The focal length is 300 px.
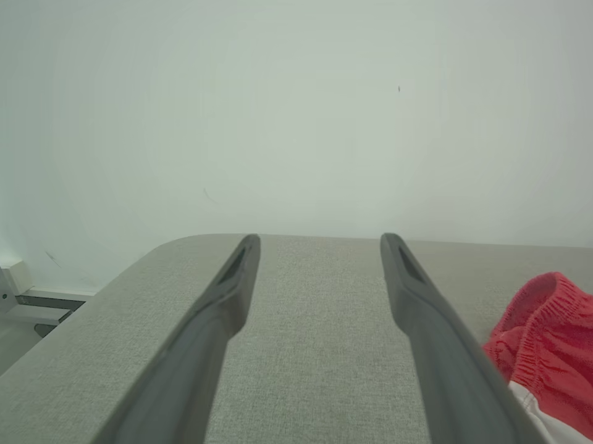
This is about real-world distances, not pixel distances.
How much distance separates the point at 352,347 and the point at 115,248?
0.74 meters

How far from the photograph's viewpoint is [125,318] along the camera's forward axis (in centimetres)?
34.2

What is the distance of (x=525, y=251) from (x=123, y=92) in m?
0.84

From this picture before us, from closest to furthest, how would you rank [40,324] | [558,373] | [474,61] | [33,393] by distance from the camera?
[558,373] < [33,393] < [474,61] < [40,324]

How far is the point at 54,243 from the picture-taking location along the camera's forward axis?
0.83 metres

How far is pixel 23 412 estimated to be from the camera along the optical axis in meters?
0.24

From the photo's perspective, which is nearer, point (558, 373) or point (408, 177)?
point (558, 373)

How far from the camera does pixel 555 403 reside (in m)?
0.18

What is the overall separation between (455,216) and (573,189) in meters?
0.25

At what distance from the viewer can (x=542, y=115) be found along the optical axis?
551 millimetres

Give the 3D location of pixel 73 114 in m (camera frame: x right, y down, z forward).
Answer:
(-0.505, -0.244, 0.706)

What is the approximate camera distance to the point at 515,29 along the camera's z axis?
512 mm

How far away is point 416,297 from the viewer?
0.08 m

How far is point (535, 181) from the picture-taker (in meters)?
0.59

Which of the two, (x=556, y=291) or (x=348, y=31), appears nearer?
(x=556, y=291)

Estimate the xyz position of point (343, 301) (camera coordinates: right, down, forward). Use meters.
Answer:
(0.054, 0.091, 0.338)

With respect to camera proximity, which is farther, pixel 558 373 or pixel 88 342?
pixel 88 342

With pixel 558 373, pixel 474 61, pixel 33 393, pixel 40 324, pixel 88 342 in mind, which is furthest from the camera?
pixel 40 324

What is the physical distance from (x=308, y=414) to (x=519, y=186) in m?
0.64

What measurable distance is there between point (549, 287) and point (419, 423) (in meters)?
0.15

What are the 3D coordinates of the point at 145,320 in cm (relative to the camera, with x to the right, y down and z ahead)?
(-16.6, 10.9, 33.5)

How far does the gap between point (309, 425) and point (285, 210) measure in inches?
20.24

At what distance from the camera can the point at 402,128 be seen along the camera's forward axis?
0.60 m
